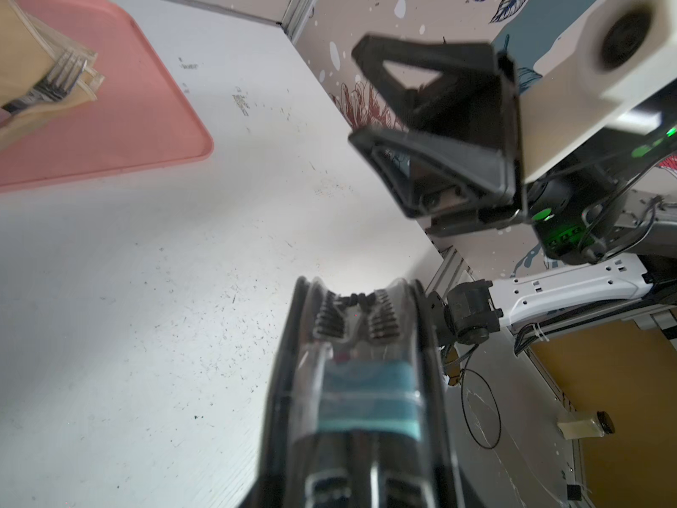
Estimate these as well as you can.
Input: Estimate the distance from the camera to the spot at [158, 348]. Reply in plain English.
Output: The estimated depth of the spot at [158, 348] from the camera is 11.9 inches.
Input: Estimate the distance from the camera to the spot at [219, 113]. Reply in plain English.
Output: The estimated depth of the spot at [219, 113] from the camera is 19.3 inches.
Input: Estimate the distance from the camera to the spot at [111, 103]. Reply in plain English.
Output: The estimated depth of the spot at [111, 103] from the camera is 15.1 inches.
